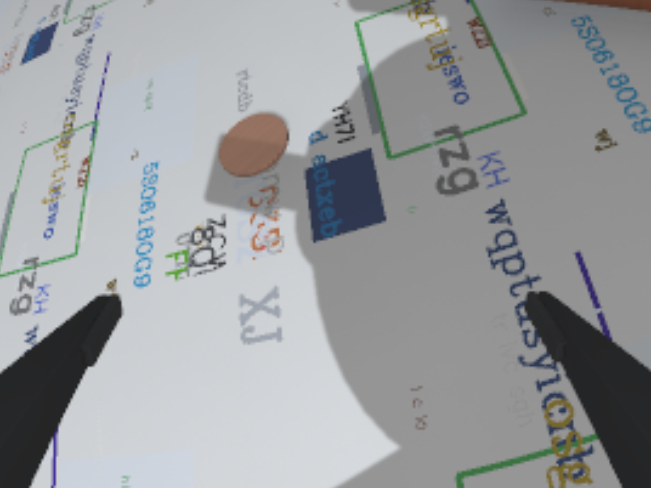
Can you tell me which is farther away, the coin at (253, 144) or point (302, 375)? coin at (253, 144)
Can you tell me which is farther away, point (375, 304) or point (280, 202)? point (280, 202)
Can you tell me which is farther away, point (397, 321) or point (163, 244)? point (163, 244)
